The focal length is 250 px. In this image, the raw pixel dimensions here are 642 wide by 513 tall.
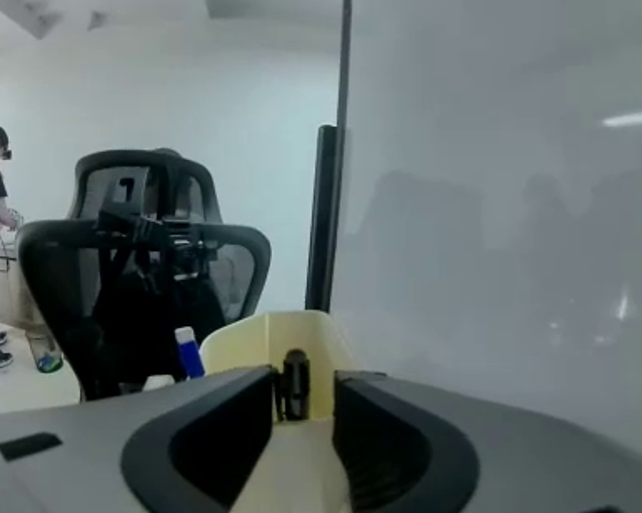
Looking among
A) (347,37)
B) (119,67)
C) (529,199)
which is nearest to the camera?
(529,199)

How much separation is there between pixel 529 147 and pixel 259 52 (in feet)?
6.53

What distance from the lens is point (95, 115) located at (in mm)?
1165

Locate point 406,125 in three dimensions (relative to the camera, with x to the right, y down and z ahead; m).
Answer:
(0.052, -0.079, 0.138)

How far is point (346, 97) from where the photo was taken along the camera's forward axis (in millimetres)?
210

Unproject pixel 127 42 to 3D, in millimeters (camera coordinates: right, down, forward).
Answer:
(-1394, -1573, 1173)

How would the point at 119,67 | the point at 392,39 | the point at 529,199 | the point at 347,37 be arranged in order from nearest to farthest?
the point at 529,199, the point at 392,39, the point at 347,37, the point at 119,67

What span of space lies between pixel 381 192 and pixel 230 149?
1483 millimetres

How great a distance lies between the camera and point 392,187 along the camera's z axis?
155 millimetres

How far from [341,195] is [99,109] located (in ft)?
6.57

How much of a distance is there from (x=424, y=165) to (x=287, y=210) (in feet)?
4.40

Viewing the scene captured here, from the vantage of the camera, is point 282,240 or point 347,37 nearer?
point 347,37

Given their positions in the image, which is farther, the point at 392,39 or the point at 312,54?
the point at 312,54

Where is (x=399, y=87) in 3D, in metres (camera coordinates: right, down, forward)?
(0.052, -0.108, 0.140)

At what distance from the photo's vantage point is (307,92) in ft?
4.88

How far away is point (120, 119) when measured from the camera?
121.9 cm

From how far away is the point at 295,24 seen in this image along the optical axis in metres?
1.46

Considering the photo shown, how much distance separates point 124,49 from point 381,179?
228.5cm

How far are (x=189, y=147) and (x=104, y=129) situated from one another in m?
0.65

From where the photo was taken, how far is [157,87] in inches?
50.01

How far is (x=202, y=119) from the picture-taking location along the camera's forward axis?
1350 mm

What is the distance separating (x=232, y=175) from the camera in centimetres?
138.7

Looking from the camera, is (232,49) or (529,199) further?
(232,49)
